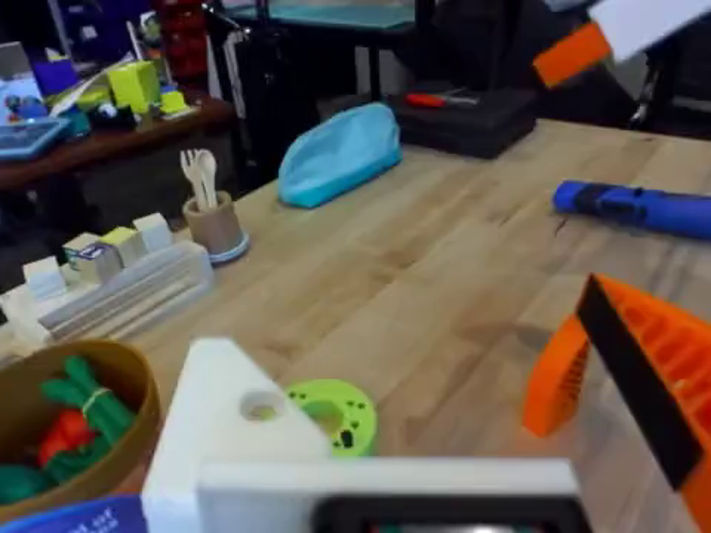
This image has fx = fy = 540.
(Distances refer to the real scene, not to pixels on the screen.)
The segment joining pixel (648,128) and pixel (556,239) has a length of 1317 mm.
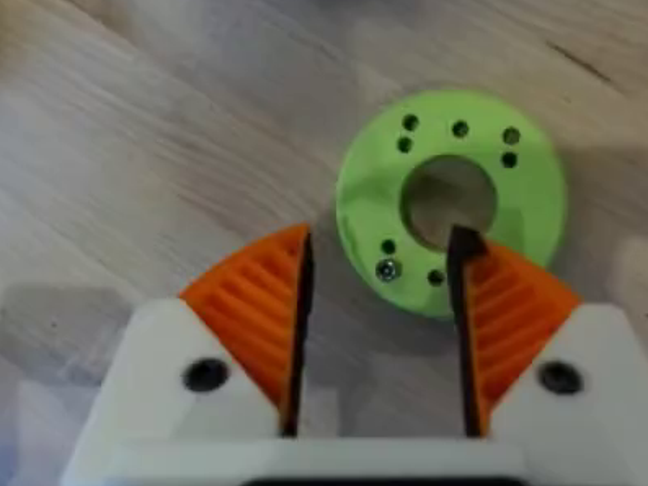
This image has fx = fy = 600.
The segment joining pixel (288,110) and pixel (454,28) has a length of 77 mm.
